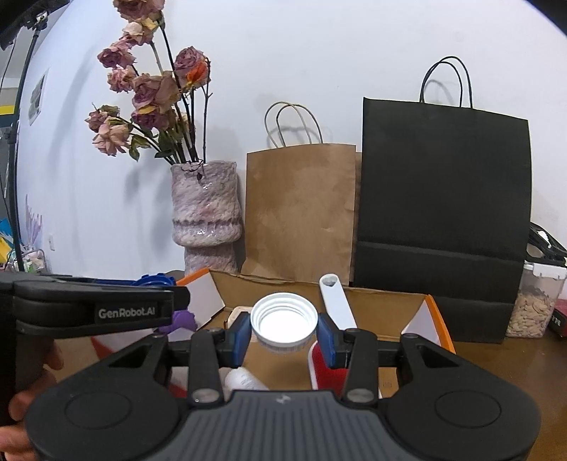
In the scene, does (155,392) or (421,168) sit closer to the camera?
(155,392)

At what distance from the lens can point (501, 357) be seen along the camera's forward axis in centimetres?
25.1

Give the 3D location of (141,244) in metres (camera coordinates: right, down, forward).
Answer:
(-0.426, -0.035, 0.699)

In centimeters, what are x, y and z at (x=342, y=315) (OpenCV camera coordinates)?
(6.2, 6.3, 27.4)

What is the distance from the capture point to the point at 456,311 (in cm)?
30.7

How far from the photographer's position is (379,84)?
1.205 ft

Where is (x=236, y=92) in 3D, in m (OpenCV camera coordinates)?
(-0.102, -0.346, 0.470)

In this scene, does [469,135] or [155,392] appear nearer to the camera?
[155,392]

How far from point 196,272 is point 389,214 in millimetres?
286

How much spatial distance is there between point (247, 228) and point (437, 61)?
48.3 cm

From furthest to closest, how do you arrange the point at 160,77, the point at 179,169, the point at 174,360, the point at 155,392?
the point at 179,169, the point at 160,77, the point at 174,360, the point at 155,392

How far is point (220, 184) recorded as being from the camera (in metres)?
0.430

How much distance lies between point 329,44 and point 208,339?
529mm

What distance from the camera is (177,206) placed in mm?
434

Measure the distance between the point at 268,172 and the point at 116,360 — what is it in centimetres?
41.9

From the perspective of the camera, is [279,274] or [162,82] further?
[279,274]

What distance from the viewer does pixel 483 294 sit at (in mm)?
288

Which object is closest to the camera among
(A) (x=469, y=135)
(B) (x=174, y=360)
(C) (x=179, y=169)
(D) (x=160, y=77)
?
(B) (x=174, y=360)

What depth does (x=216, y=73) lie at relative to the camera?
0.473 m

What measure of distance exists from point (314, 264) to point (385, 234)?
0.412ft

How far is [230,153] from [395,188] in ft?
1.140

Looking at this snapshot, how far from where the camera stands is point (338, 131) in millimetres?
421

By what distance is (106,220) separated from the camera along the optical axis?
2.464ft
